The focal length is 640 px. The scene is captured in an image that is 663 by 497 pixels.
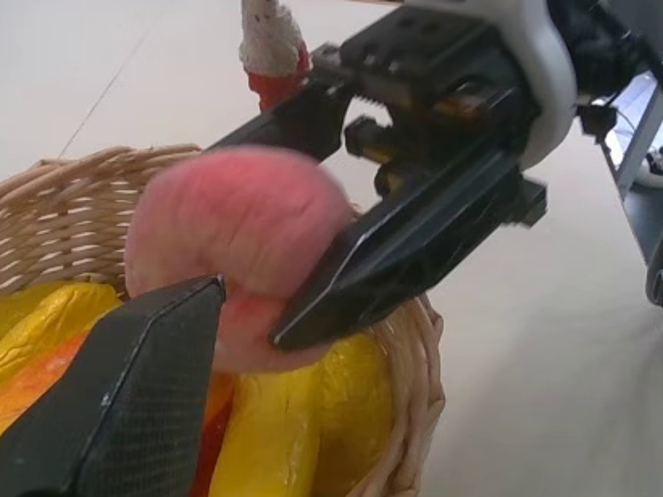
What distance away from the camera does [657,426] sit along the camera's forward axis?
301mm

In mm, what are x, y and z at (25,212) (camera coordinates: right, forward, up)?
(-127, 270, 15)

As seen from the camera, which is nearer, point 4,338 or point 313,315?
point 313,315

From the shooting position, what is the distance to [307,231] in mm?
138

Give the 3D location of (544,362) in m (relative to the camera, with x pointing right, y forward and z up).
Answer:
(0.111, 0.326, -0.059)

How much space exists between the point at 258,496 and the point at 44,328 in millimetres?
124

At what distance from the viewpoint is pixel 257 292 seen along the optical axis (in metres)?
0.14

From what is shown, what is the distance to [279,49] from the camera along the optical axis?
210 millimetres

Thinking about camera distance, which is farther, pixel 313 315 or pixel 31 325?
pixel 31 325

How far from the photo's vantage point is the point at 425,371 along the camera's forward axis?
21.5 centimetres

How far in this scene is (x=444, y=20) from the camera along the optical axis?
0.17 metres

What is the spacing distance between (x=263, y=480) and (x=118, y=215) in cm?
14.7

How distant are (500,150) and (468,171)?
0.041 ft

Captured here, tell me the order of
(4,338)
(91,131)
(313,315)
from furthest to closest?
(91,131) > (4,338) > (313,315)

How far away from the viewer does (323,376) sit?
0.24 meters

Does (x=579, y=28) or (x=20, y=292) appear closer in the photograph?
(x=579, y=28)

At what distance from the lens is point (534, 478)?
27.7cm

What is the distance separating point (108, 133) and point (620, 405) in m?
0.38

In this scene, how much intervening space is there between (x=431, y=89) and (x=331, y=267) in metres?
0.06

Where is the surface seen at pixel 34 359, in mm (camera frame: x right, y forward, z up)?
(-114, 252, -43)

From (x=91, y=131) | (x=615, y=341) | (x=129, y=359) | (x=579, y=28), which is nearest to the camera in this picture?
(x=129, y=359)

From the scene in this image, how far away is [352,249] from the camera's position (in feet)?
0.44

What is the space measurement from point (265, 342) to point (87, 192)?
17.0 centimetres
